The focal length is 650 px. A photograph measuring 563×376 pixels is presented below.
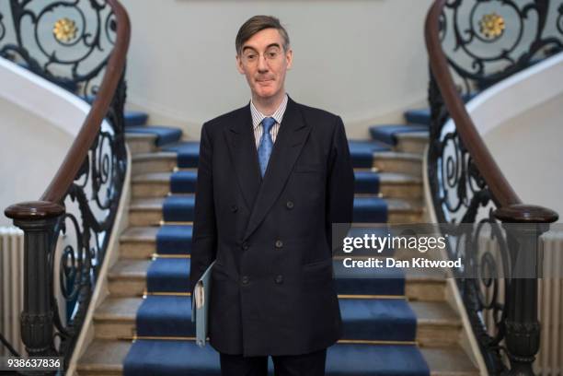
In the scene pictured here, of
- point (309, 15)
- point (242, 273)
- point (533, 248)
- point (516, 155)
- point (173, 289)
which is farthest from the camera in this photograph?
point (309, 15)

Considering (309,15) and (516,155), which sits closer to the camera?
(516,155)

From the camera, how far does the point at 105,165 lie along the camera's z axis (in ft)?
15.1

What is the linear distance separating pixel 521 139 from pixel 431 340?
7.03 feet

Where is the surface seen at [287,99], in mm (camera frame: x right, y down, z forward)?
(18, -266, 1979)

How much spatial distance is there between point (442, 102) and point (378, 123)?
1.88m

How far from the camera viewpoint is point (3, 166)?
5.41m

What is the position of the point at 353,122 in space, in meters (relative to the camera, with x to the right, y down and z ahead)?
(0.68, -0.62, 6.13)

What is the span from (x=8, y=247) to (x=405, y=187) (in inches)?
122

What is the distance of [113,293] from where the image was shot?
4.02 metres

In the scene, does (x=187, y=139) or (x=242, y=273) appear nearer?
(x=242, y=273)

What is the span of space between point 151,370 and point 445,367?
1526mm

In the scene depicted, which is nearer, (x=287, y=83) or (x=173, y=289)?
(x=173, y=289)

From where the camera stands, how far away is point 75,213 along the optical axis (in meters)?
5.43

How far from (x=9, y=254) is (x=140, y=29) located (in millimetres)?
2358

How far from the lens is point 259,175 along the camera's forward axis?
1902mm

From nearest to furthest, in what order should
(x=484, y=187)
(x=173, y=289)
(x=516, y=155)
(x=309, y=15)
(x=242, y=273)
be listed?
1. (x=242, y=273)
2. (x=484, y=187)
3. (x=173, y=289)
4. (x=516, y=155)
5. (x=309, y=15)

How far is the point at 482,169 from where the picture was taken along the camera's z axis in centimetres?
329

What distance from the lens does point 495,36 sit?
5820 millimetres

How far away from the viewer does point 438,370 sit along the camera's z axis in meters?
3.36

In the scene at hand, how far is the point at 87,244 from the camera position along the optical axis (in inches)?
146

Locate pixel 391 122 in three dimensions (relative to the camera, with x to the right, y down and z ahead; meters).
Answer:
(1.03, -0.61, 6.11)

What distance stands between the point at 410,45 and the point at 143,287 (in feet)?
11.4
